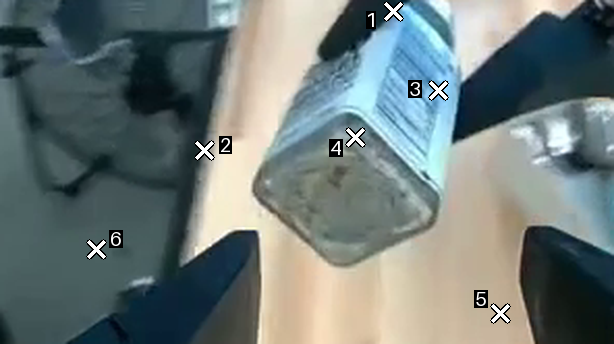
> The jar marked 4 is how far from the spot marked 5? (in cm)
approximately 32.6 cm
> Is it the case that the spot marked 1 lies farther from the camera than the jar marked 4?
yes
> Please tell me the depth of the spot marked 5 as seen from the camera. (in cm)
approximately 46.5 cm
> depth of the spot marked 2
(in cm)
approximately 56.1 cm
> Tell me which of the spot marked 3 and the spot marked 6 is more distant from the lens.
the spot marked 6
